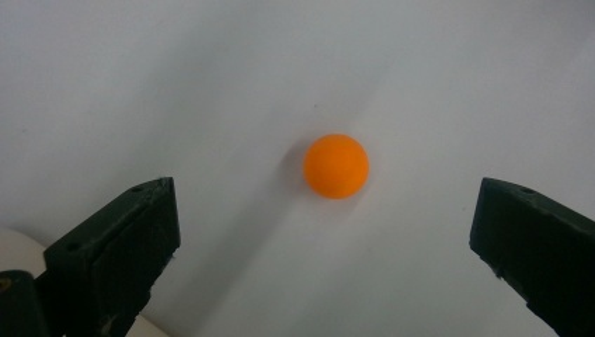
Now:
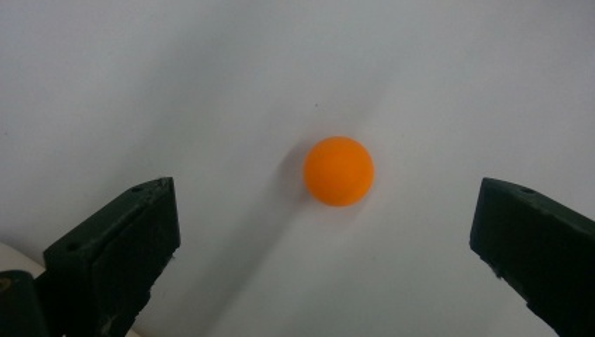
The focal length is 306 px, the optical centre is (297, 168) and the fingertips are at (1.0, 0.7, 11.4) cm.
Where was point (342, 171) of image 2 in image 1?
[340, 166]
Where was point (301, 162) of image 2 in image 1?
[300, 158]
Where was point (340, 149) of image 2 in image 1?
[337, 145]
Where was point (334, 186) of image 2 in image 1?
[331, 180]
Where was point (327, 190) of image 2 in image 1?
[325, 184]
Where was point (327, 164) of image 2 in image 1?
[325, 160]
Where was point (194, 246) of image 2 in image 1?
[192, 241]
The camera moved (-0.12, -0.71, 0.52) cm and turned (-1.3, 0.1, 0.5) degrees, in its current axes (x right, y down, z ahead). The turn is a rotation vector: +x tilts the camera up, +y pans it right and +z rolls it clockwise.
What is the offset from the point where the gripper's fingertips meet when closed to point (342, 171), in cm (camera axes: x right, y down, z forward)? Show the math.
In image 1: (340, 166)
Lens distortion: small, but the shift is too small to rely on once the turn is undone
Estimated depth ≈ 16.3 cm
Right of the camera = (x - centre x) · depth / focal length = (342 - 297) · 16.3 / 306 = 2.4 cm
Down from the camera = (y - centre y) · depth / focal length = (171 - 168) · 16.3 / 306 = 0.2 cm
From the fingertips = (right, down, depth) - fingertips = (2.4, 0.2, 16.3) - (1.0, 0.7, 11.4) = (1.4, -0.5, 4.9) cm
Would closing now pinch that exact spot? no
